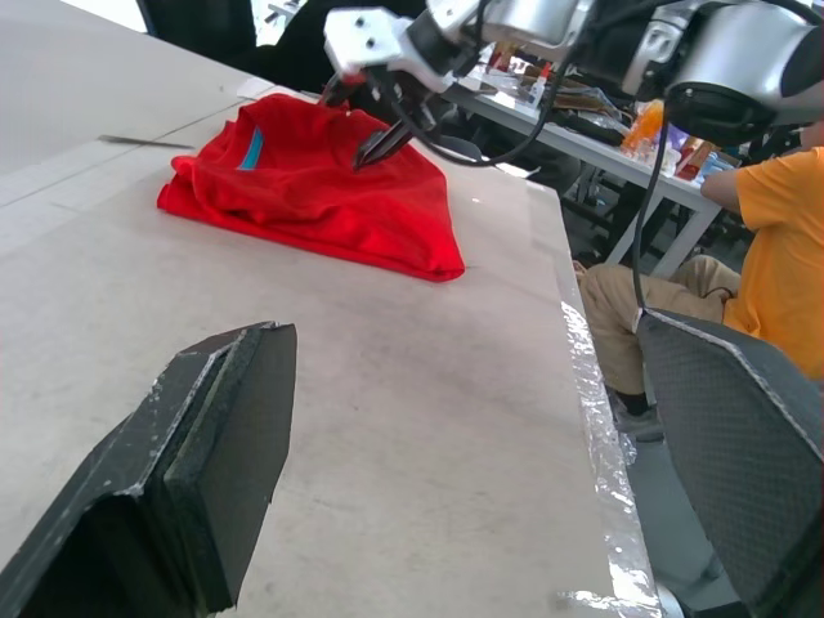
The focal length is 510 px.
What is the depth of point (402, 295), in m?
0.331
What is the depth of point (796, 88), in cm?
26.6
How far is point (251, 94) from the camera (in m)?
0.538
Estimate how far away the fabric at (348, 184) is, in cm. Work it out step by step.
Actual span ≈ 19.1 cm
Endpoints: (204, 148), (447, 209)
Span in pixels = √((447 - 204)² + (209 - 148)²) = 251 px
Distance from the camera = focal length × actual span / span in pixels = 510 × 19.1 / 251 = 38.8 cm
